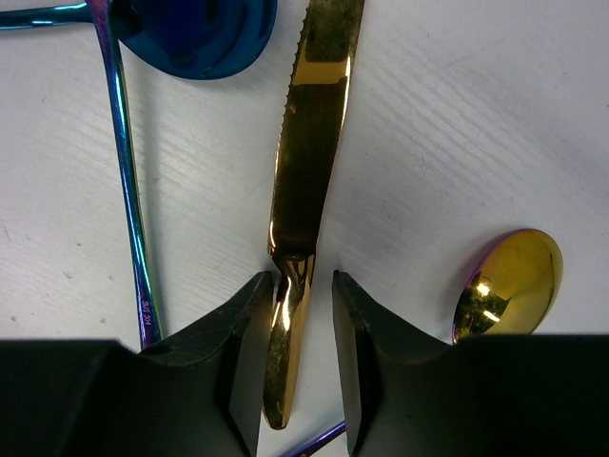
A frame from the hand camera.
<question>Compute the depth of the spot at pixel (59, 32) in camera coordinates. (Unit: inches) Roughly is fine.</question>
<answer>4 inches.</answer>
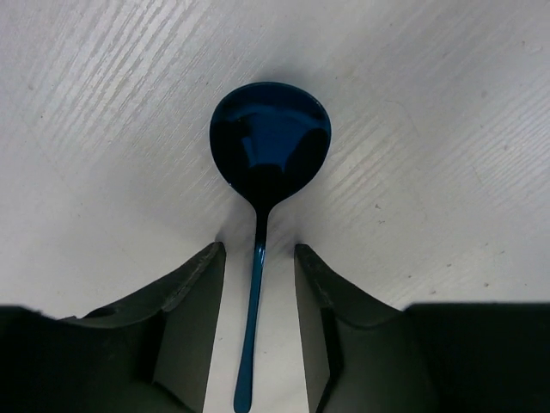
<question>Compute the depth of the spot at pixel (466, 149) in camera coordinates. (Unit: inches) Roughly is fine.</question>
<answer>5 inches.</answer>
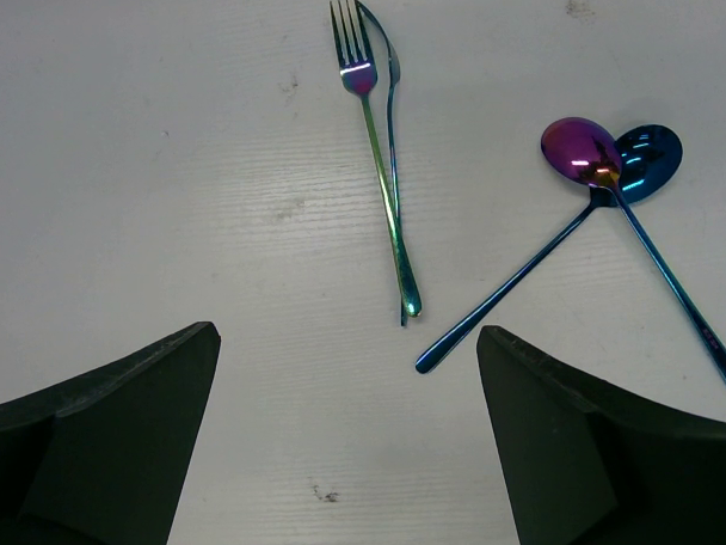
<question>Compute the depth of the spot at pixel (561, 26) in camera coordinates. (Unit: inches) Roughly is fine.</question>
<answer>12 inches.</answer>
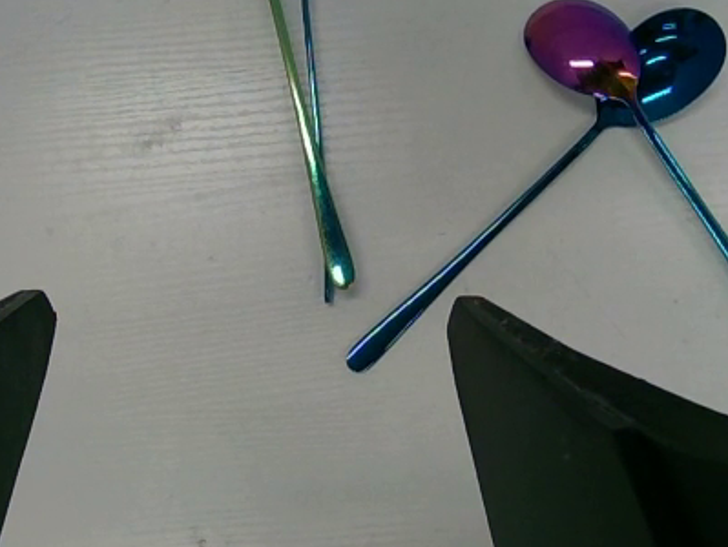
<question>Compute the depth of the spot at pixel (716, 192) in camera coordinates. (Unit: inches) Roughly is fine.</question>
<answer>13 inches.</answer>
